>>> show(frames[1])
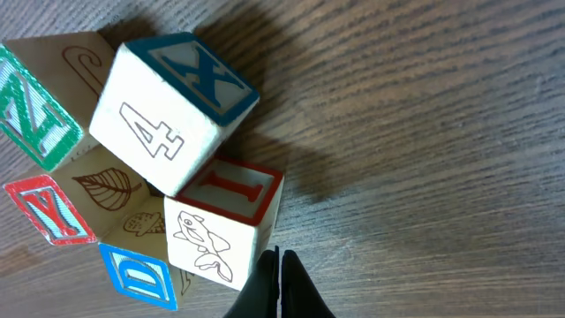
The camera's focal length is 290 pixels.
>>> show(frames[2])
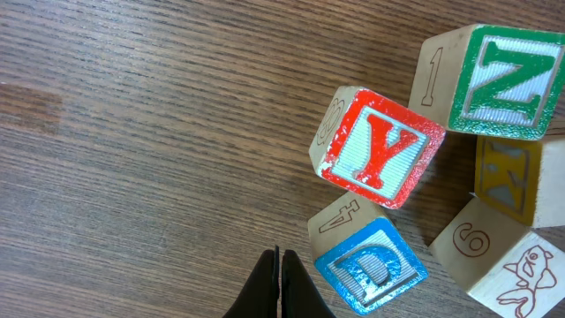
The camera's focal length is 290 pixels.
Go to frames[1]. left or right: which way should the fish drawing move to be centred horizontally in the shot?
right
